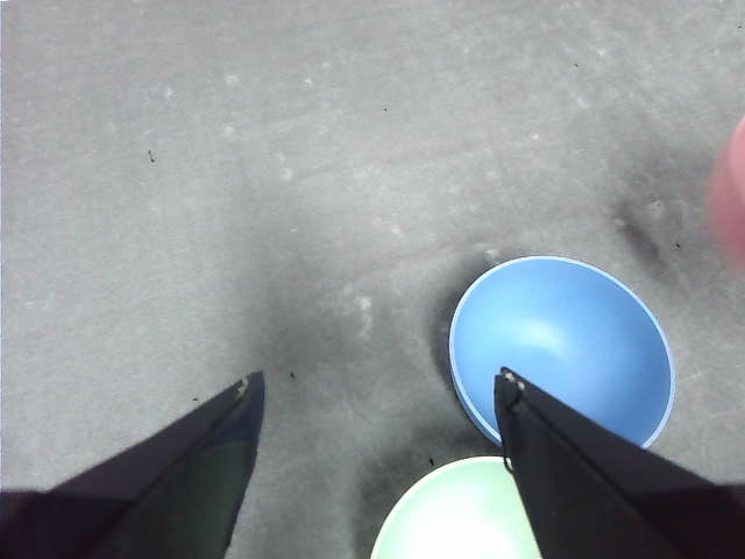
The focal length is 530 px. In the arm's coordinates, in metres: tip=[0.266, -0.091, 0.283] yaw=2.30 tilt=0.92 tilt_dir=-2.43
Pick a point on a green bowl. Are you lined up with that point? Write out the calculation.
Green bowl: at (463, 512)
Spot straight below the gripper: (372, 530)
Offset right in the picture ~ 0.061 m
Offset up in the picture ~ 0.010 m
Picture right, in the arm's axes = (cos(yaw), sin(yaw)) = (cos(2.30), sin(2.30)) = (-0.666, 0.746)
Picture up, in the arm's axes = (-sin(yaw), cos(yaw)) = (-0.746, -0.666)
Move = offset right * picture right + offset up * picture up = 0.061 * (-0.666, 0.746) + 0.010 * (-0.746, -0.666) = (-0.048, 0.039) m
New position = tip + move = (0.266, -0.091) + (-0.048, 0.039) = (0.218, -0.052) m
Distance to move = sqrt((-0.048)**2 + 0.039**2) = 0.062 m
Lined up (within 0.02 m)? 0.062 >= 0.02, so no
